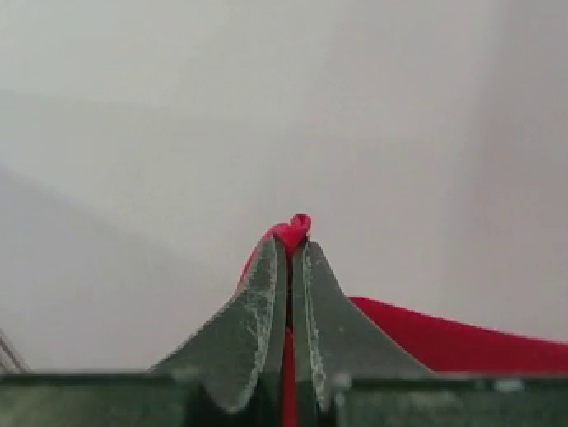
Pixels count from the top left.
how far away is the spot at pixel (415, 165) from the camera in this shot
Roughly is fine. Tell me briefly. About 825 millimetres from the camera.
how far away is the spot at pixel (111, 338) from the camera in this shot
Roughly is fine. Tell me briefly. About 1074 millimetres from the camera.
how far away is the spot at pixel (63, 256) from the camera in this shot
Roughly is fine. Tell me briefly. About 1024 millimetres from the camera.
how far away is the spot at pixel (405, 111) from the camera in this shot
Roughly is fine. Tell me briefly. About 797 millimetres from the camera.
